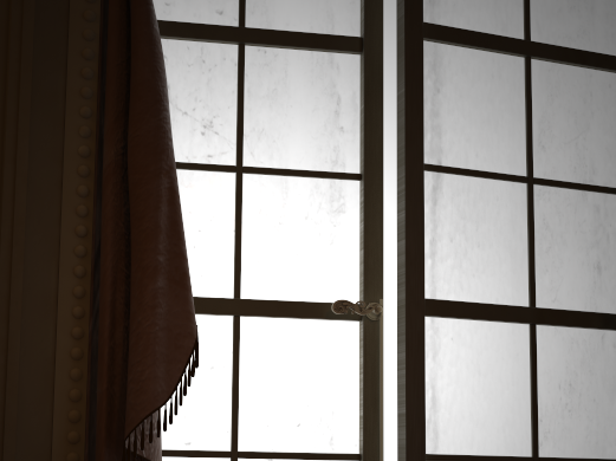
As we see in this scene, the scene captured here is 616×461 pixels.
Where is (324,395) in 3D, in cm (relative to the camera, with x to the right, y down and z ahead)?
(4, 36, 228)

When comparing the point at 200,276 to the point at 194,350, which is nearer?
the point at 194,350

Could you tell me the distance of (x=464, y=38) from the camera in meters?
2.44

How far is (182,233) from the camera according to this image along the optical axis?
1.93m

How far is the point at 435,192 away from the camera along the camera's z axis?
7.66ft

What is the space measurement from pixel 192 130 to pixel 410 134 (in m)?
0.48

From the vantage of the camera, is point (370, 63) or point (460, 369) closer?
point (460, 369)

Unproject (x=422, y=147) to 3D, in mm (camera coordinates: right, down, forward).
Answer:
(246, -178, 2324)

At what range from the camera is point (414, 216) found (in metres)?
2.28

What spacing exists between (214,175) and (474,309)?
25.2 inches

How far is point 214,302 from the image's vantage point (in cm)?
226

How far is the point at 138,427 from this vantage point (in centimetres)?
185

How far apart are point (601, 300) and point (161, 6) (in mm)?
1200

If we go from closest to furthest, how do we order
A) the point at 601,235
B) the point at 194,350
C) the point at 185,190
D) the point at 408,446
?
the point at 194,350
the point at 408,446
the point at 185,190
the point at 601,235

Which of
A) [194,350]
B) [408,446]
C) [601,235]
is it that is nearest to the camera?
[194,350]

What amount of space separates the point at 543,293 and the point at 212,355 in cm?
76

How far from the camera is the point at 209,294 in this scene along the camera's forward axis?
2275mm

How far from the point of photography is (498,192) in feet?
7.87

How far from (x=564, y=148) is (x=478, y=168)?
0.24 metres

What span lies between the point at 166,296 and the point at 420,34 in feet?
2.96

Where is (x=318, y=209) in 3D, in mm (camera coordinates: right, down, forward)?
(23, -45, 2374)

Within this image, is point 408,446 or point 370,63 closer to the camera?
point 408,446

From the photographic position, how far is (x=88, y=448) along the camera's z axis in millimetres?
1888
